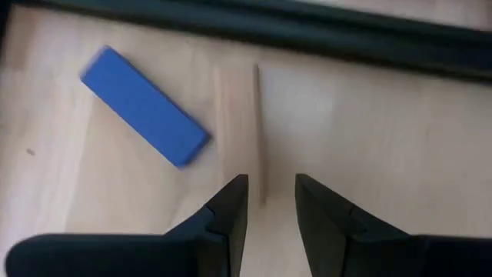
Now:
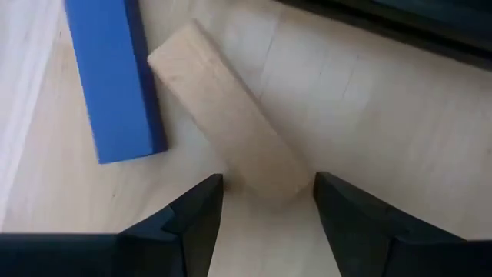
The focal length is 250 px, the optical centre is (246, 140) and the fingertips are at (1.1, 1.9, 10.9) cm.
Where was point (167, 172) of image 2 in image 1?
[191, 183]
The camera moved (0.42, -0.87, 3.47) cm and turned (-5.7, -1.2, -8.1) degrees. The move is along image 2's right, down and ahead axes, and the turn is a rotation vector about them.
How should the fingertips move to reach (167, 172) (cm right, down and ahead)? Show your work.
Match in image 1: (191, 183)
Lens distortion: small
With the camera's turn undone = (191, 183) rotated by (5.7, 1.2, 8.1) degrees = (193, 150)
Disparity in x = 193 - 167 = 26 px
Pixels from centre = 193 - 246 = -53 px
Depth = (focal length · move right - pixels from centre · move ahead) / disparity = (250 · 0.42 - (-53) · 3.47) / 26 = (105 - (-183.91)) / 26 = 288.91 / 26 = 11.1 cm
Right of the camera = (x - centre x) · depth / focal length = (167 - 246) · 11.1 / 250 = -3.5 cm
Down from the camera = (y - centre y) · depth / focal length = (172 - 140) · 11.1 / 250 = 1.4 cm
Offset = (right, down, depth) - fingertips = (-3.5, 1.4, 11.1) - (1.1, 1.9, 10.9) = (-4.6, -0.5, 0.2) cm
Is that point where the fingertips would close? maybe
